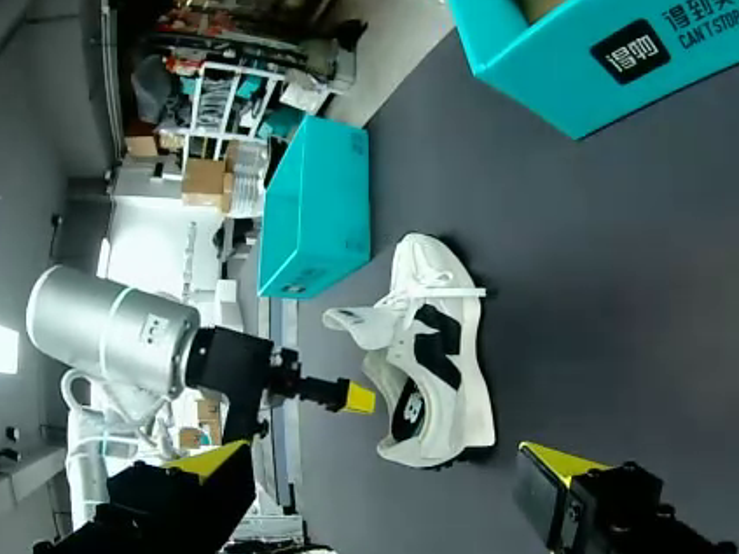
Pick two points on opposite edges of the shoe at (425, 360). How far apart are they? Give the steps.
Actual size ≈ 22.9 cm
Edges: (391, 277), (463, 450)
Size in pixels = √((463 - 391)² + (450 - 277)²) = 187 px
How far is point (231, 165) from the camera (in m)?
2.697
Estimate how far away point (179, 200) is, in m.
4.229
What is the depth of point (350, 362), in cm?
72.4
